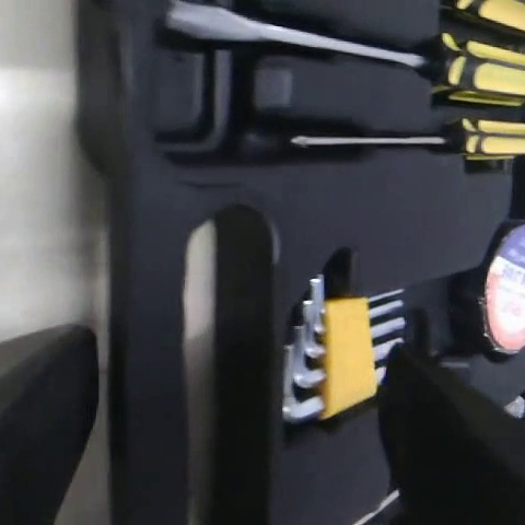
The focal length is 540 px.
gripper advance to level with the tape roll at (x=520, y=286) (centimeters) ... 8.9
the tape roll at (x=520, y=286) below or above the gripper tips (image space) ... above
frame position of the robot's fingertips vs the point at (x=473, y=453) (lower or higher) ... higher
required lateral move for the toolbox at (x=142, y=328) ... left
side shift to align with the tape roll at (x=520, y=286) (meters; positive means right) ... +0.112
